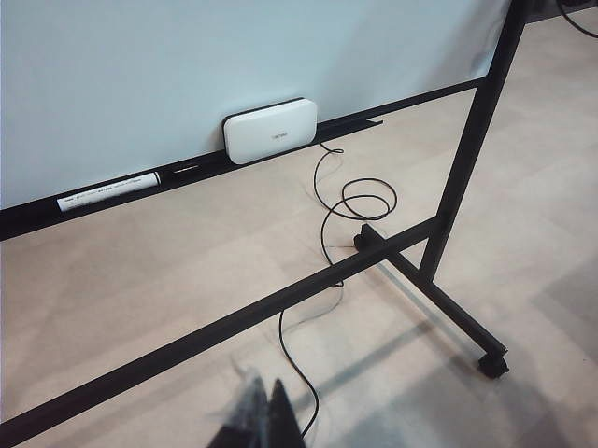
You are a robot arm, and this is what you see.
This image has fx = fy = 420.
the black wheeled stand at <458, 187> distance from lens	0.95 m
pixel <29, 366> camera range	1.06 m
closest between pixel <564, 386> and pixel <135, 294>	pixel <564, 386>
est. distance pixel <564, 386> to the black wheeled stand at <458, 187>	0.58 m
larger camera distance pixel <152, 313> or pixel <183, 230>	pixel <183, 230>
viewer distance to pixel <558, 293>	1.28 m
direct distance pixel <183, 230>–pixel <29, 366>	0.58 m
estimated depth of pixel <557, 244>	1.44 m
